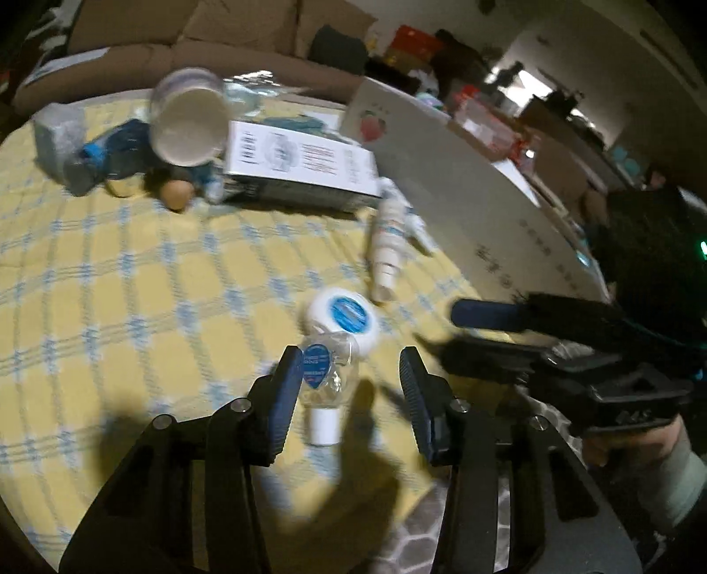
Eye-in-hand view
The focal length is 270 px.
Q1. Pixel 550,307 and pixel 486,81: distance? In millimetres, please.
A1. Looks like 3309 mm.

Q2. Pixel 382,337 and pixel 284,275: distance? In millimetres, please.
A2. Looks like 75 mm.

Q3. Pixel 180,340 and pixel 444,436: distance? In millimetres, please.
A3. Looks like 123 mm.

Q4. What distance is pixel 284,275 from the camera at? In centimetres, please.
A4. I'd estimate 17.0 cm.

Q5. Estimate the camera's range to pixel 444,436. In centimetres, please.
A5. Roughly 6.9 cm.

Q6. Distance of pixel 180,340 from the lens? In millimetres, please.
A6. Pixel 180,340 sits about 115 mm away.

